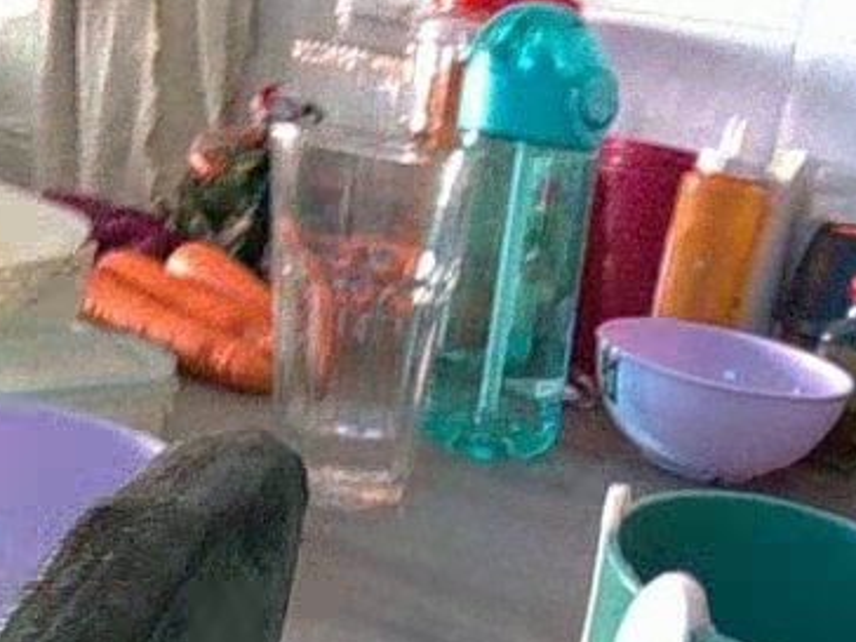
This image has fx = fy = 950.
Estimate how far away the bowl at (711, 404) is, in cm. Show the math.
True size ≈ 12.0 cm
Opposite edges: (598, 383), (831, 427)
Apparent size = sqrt((831 - 598)^2 + (427 - 383)^2) = 237 px
Depth = focal length * true size / apparent size = 950 * 12.0 / 237 = 48.1 cm
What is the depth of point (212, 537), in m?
0.07
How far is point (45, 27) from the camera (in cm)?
102.7
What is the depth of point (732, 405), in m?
0.46
